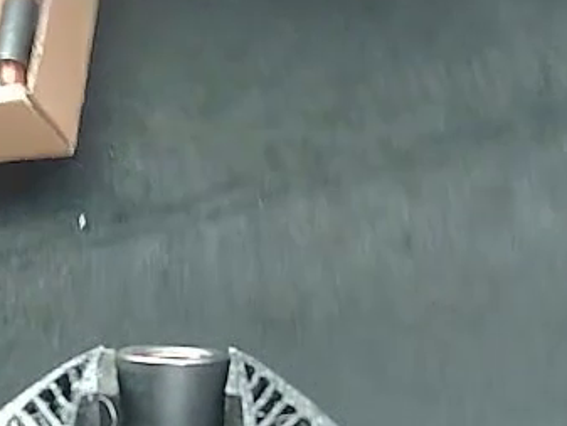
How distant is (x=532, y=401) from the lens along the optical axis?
0.234 metres

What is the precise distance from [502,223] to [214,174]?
0.104 meters

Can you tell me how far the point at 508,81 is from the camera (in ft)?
0.938

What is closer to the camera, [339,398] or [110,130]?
[339,398]

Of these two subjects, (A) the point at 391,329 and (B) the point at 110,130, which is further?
(B) the point at 110,130

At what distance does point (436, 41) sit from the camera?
0.301 meters

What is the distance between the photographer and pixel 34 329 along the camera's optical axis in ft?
0.917

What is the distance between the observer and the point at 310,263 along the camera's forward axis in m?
0.269

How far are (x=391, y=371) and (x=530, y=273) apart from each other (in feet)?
0.174

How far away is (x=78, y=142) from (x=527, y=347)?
19.0cm

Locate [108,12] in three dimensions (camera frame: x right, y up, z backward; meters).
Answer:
(-0.079, 0.091, -0.346)

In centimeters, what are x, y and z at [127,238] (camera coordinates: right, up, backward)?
(-6.0, -1.0, -29.0)

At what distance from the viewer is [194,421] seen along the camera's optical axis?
122 mm

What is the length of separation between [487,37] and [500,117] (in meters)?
0.034

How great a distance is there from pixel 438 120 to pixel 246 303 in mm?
95

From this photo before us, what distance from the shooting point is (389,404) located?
24.1 centimetres

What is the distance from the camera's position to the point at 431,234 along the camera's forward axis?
265mm

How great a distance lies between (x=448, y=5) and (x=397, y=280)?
113mm

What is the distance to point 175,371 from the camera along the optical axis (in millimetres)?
121

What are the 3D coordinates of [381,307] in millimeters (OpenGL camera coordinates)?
(32, -31, -257)

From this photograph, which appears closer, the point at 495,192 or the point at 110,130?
the point at 495,192
